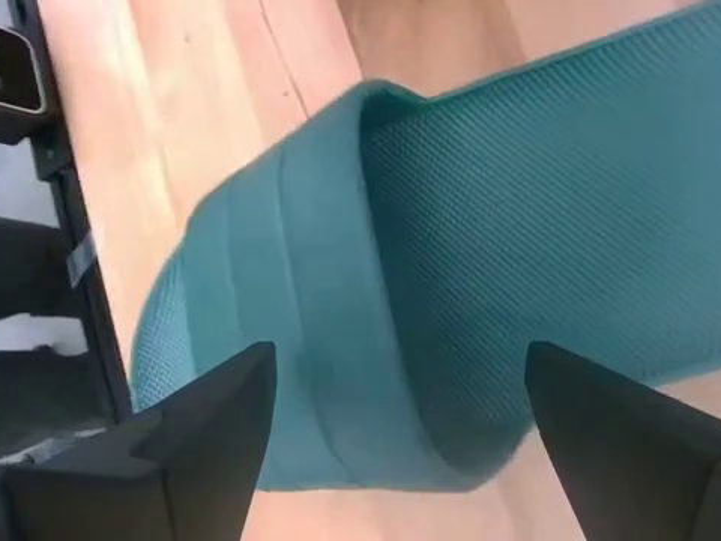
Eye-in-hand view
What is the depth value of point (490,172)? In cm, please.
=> Somewhere near 12.6 centimeters.
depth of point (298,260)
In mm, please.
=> Approximately 115 millimeters.
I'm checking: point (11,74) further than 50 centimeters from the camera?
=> no
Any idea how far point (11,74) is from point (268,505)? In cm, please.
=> Roughly 22.2 centimeters in a straight line.
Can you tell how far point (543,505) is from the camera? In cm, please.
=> The depth is 14.9 centimeters.
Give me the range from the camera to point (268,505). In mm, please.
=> Maybe 190 millimeters.
